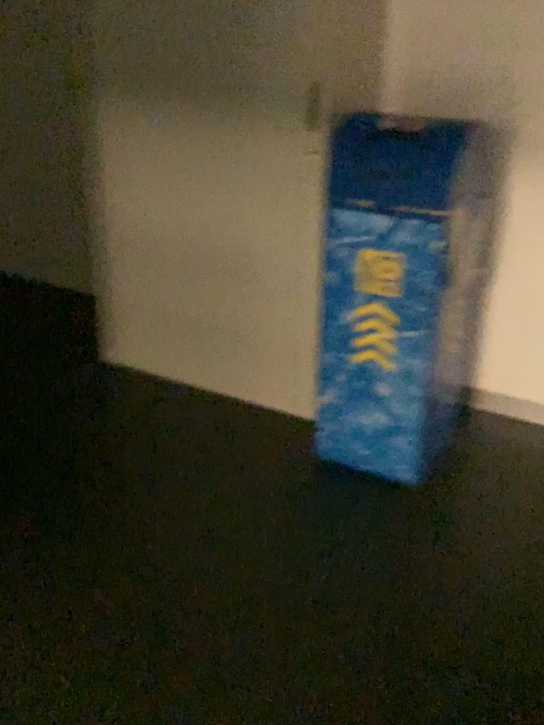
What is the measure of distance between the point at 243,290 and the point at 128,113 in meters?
0.74

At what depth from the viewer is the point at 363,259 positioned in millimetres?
2376

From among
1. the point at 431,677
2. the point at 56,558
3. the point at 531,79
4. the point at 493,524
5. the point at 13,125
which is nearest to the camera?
the point at 431,677

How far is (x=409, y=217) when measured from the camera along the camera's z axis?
2.28 m

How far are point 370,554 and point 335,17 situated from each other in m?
1.58

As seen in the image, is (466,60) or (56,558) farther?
(466,60)

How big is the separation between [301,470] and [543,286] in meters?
1.04

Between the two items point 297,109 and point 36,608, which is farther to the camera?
point 297,109

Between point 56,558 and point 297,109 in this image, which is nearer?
point 56,558

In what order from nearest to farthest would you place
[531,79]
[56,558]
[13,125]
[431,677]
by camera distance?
[431,677]
[56,558]
[531,79]
[13,125]

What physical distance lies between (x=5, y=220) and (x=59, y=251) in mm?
373

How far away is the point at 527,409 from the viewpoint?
298cm

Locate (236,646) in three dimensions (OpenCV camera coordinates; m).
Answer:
(-0.08, 0.66, 1.94)

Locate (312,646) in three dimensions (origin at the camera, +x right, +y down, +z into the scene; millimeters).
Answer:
(96, 662, 1949)

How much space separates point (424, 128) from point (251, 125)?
65 cm

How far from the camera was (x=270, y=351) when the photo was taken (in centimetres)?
296

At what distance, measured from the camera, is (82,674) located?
1856 mm

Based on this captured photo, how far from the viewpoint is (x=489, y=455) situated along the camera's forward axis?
2.77 meters

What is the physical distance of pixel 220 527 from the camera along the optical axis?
2.37 m

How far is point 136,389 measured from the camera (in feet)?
10.3

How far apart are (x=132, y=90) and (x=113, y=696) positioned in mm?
1967

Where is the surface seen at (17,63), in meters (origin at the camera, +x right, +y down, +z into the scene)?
(-1.18, -1.38, 3.80)

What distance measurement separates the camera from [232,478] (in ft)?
8.56
